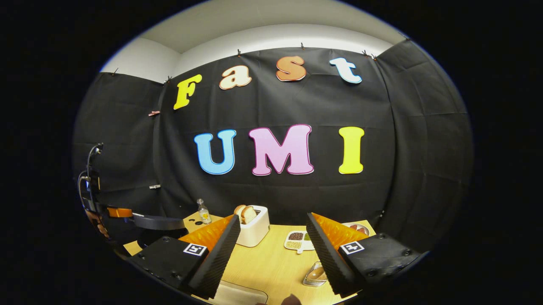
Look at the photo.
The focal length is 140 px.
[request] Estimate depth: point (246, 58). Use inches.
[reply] Depth: 30.0 in.
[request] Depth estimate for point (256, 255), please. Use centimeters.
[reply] Looks like 43.3 cm.
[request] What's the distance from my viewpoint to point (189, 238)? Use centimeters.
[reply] It's roughly 7.8 cm from the lens.
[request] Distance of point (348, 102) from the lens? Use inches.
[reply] Roughly 26.9 in.
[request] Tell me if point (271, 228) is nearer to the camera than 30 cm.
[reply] nope
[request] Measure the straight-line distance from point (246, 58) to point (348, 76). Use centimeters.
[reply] My estimate is 75.5 cm.
